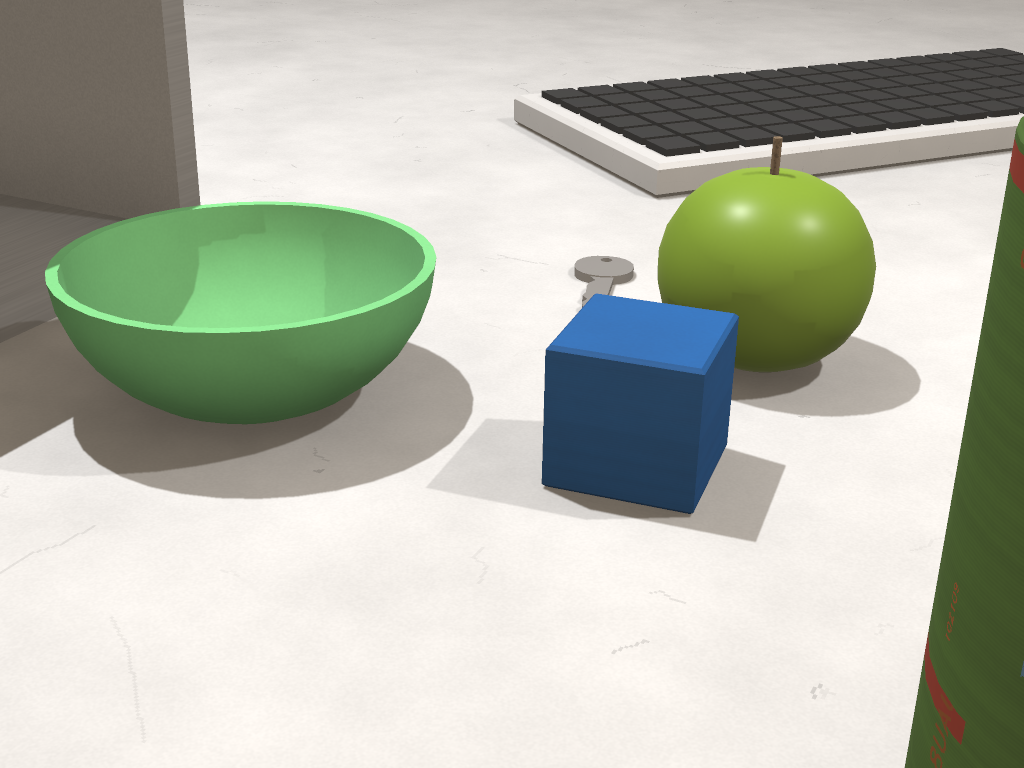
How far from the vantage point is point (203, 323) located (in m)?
0.39

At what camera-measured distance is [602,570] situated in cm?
29.4

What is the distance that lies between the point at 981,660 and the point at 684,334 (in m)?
0.16

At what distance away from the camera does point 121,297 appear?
380 mm

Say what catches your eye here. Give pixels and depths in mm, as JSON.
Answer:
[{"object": "bowl", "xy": [243, 288], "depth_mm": 402}, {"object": "key", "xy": [602, 274], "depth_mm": 451}]

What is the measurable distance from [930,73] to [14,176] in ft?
1.46

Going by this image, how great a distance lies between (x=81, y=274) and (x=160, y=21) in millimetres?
110

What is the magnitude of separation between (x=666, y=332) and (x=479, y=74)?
454 millimetres

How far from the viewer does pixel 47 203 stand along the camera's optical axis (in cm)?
48.7

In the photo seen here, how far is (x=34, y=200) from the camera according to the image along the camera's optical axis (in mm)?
490

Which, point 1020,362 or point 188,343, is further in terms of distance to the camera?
point 188,343

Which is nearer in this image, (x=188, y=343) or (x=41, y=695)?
(x=41, y=695)

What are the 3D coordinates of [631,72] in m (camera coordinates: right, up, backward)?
(0.066, 0.172, -0.752)

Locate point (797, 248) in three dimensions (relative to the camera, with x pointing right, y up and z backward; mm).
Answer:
(75, 35, -356)

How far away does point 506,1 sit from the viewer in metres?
0.96

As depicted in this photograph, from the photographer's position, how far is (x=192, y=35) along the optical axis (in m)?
0.83

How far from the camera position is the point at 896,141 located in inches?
22.85

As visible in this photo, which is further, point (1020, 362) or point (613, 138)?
point (613, 138)
